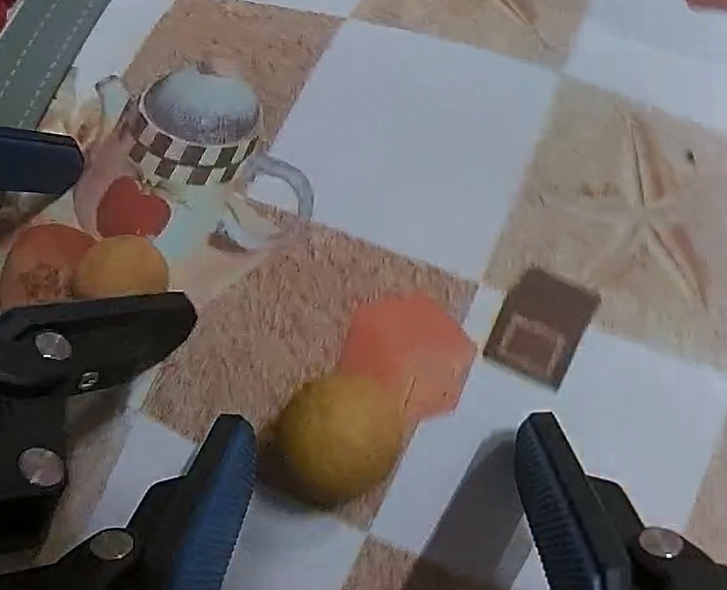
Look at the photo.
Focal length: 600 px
Need depth of the spot at (x=367, y=207) from the camera. A rough figure will do. Say it as you would aloud. -> fifteen centimetres
What distance separates the spot at (x=71, y=3) from the camera? A rough figure will do. Say it as you would aloud. -> seventeen centimetres
What is the range offset of the spot at (x=152, y=169) behind the spot at (x=651, y=201)? A rough figure will do. Say it as you would aloud. -> three centimetres
Work out how far the spot at (x=593, y=172) is from the camera's viewpoint. A rough figure will do. Say it as you would aloud. -> fourteen centimetres
I need the actual distance from the spot at (x=152, y=169) to the spot at (x=553, y=346), not the on-screen one. A rough figure will do. Say it as you would aloud. -> twelve centimetres
